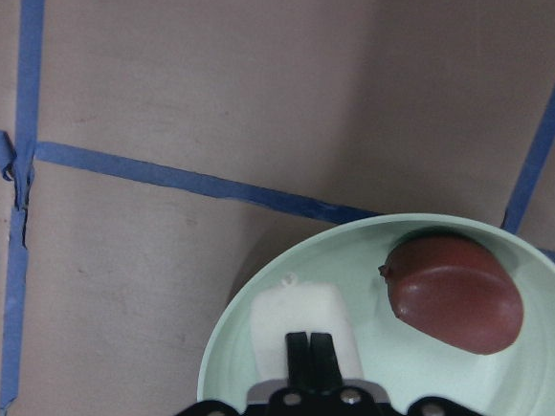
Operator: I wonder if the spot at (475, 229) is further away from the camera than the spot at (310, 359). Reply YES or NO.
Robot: YES
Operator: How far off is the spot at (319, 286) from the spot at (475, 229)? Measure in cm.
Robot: I'd say 7.6 cm.
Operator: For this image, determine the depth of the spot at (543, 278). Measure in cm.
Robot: Roughly 20.9 cm.
